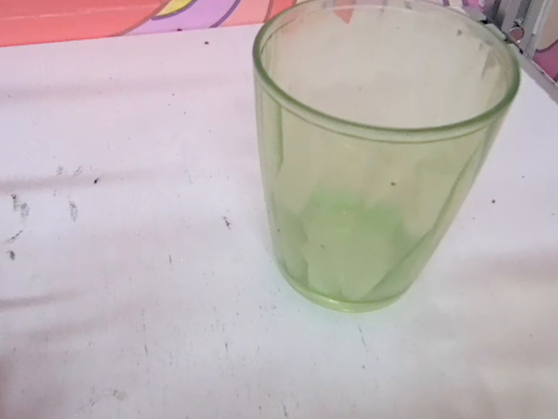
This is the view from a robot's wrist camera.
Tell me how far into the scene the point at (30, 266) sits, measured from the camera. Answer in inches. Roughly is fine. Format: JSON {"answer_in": 9}
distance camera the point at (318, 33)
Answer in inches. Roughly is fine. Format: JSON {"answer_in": 8}
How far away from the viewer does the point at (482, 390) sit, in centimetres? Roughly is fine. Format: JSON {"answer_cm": 20}
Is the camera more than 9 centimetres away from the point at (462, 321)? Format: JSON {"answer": true}
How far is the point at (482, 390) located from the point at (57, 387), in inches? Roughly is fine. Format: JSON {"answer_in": 6}
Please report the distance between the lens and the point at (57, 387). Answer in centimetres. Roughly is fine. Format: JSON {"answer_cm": 19}
